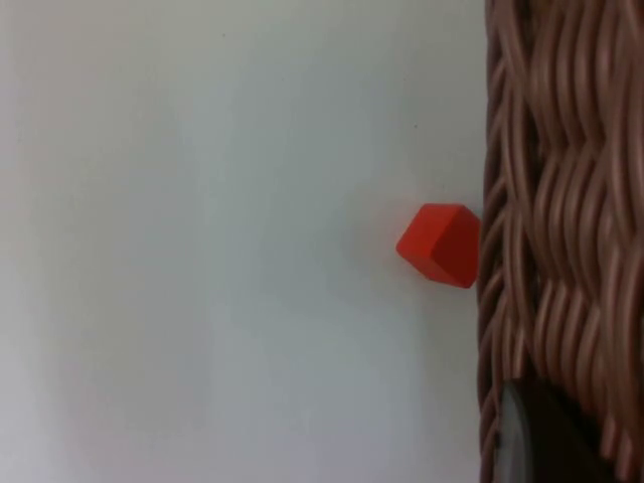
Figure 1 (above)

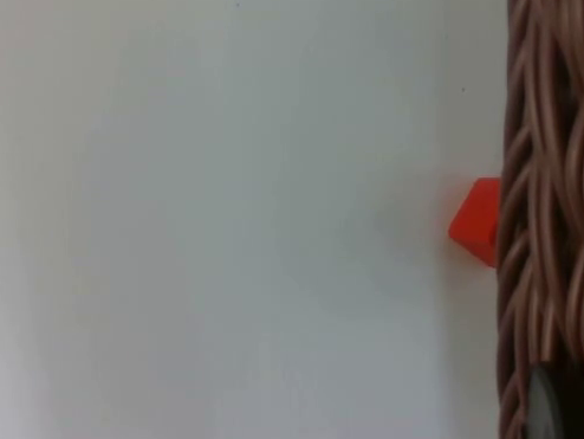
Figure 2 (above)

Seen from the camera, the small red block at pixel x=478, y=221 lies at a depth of 0.300 m.
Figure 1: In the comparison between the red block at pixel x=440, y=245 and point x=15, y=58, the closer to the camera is point x=15, y=58.
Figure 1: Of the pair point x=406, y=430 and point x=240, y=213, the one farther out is point x=406, y=430.
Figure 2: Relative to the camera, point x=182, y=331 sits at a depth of 0.279 m.
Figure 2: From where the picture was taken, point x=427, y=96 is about 0.311 m away.
